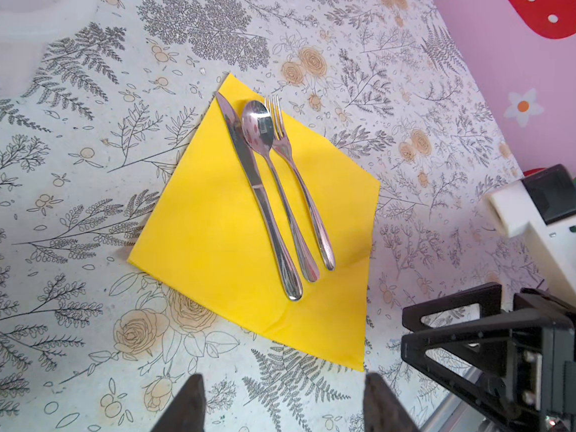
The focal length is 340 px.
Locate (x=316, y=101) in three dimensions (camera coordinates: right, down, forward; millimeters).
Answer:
(32, -122, 376)

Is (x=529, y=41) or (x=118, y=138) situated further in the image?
(x=529, y=41)

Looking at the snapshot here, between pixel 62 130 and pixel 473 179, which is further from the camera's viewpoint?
pixel 473 179

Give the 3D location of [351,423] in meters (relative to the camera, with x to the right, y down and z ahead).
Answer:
(0.052, 0.160, 0.285)

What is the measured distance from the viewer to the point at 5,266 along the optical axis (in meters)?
0.20

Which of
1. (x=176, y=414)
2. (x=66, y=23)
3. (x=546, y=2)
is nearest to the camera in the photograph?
(x=176, y=414)

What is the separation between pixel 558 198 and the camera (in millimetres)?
213

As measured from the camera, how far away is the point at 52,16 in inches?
5.81

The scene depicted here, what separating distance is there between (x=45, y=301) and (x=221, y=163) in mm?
152

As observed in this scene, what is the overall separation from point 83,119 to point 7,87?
47 millimetres

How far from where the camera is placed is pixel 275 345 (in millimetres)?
272

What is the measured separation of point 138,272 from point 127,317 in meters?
0.03

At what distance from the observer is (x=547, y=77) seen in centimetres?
57.1

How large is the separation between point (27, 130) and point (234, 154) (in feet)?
0.48

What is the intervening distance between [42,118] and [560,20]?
0.73 metres

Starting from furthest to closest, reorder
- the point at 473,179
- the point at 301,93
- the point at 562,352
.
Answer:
the point at 473,179, the point at 301,93, the point at 562,352

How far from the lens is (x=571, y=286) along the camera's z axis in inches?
8.00

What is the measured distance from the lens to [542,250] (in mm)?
217

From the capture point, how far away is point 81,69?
0.831ft

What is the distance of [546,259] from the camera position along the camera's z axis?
21.9 centimetres

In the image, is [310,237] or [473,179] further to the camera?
[473,179]

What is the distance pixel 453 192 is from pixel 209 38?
0.36 m

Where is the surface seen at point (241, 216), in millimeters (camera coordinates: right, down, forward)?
(-40, 0, 285)
